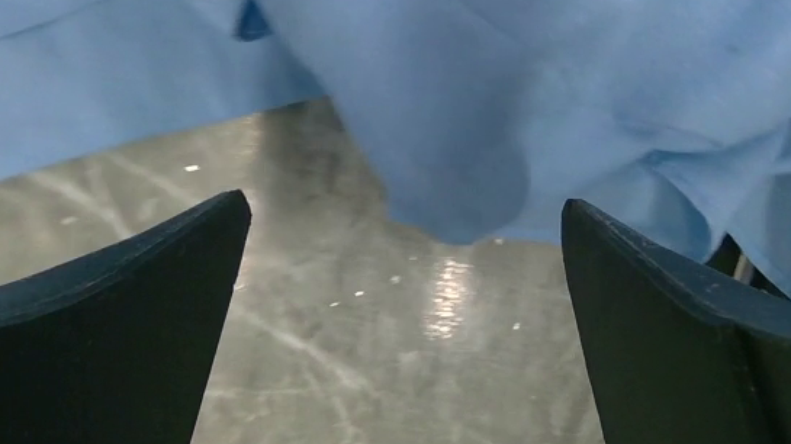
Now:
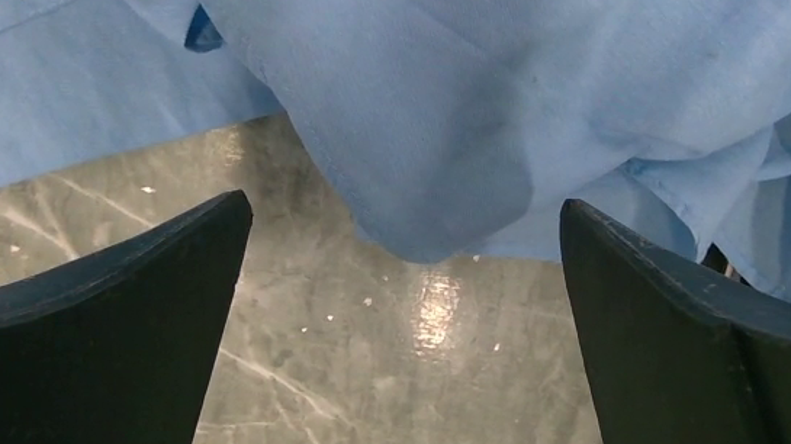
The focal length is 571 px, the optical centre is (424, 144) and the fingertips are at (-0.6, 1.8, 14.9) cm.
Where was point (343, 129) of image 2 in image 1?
[383, 114]
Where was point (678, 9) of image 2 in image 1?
[704, 4]
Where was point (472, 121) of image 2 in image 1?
[506, 109]
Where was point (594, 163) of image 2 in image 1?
[618, 152]
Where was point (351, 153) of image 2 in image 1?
[389, 137]
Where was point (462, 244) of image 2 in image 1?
[488, 227]
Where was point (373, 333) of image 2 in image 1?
[400, 309]
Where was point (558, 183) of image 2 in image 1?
[583, 171]
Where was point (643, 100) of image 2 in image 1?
[667, 93]
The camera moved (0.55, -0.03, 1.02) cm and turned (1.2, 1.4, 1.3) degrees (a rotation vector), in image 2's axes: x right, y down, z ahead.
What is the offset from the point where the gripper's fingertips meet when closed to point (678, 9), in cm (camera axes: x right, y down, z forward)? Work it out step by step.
Same point in image 1: (704, 4)
Lens distortion: small
Without the rotation = (704, 4) rotated by (-1.2, -1.4, -1.3) degrees = (683, 12)
Parallax in x = 683 − 678 = 5 px, too small to triangulate
Estimated depth ≈ 15.8 cm
Right of the camera = (x − centre x) × depth ÷ focal length = (678 − 424) × 15.8 ÷ 571 = 7.0 cm
Down from the camera = (y − centre y) × depth ÷ focal length = (9 − 144) × 15.8 ÷ 571 = -3.7 cm
Offset = (right, down, depth) − fingertips = (7.0, -3.7, 15.8) − (-0.6, 1.8, 14.9) = (7.6, -5.5, 0.9) cm
Would the fingertips close on that exact spot? no
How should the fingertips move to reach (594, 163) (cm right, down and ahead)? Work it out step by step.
Same point in image 1: (618, 152)
Lens distortion: small
Without the rotation = (618, 152) rotated by (-1.2, -1.4, -1.3) degrees = (603, 160)
Parallax in x = 603 − 594 = 9 px, too small to triangulate
Estimated depth ≈ 18.4 cm
Right of the camera = (x − centre x) × depth ÷ focal length = (594 − 424) × 18.4 ÷ 571 = 5.5 cm
Down from the camera = (y − centre y) × depth ÷ focal length = (163 − 144) × 18.4 ÷ 571 = 0.6 cm
Offset = (right, down, depth) − fingertips = (5.5, 0.6, 18.4) − (-0.6, 1.8, 14.9) = (6.1, -1.2, 3.5) cm
Would the fingertips close on that exact spot? no
